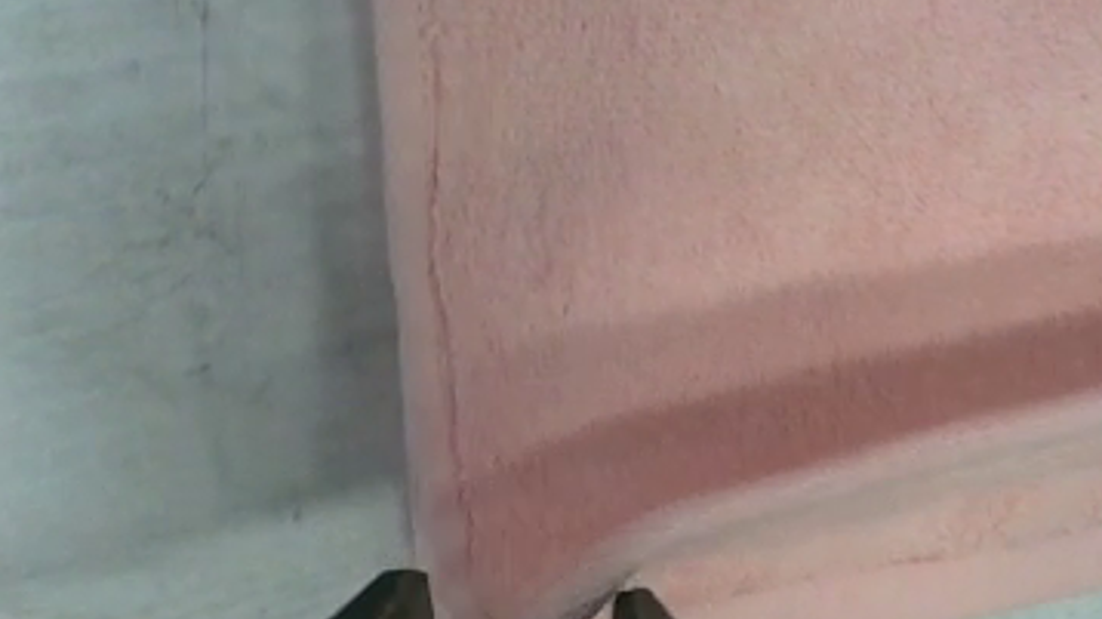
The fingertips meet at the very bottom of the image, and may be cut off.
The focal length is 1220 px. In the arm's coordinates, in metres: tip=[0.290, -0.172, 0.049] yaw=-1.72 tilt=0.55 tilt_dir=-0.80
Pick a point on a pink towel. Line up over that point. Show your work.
Pink towel: pixel (971, 149)
Where the gripper would land: (455, 507)
Error right in the image ≈ 0.083 m
Error up in the image ≈ 0.045 m
Image right, in the arm's axes = (cos(yaw), sin(yaw)) = (cos(-1.72), sin(-1.72)) = (-0.149, -0.989)
Image up, in the arm's axes = (-sin(yaw), cos(yaw)) = (0.989, -0.149)
Move = error right × image right + error up × image up = 0.083 × (-0.149, -0.989) + 0.045 × (0.989, -0.149) = (0.032, -0.089) m
Goal = tip + move = (0.290, -0.172) + (0.032, -0.089) = (0.322, -0.261) m
Distance to move = √(0.032² + (-0.089)²) = 0.095 m
Already lined up (within 0.02 m)? 0.095 ≥ 0.02, so no
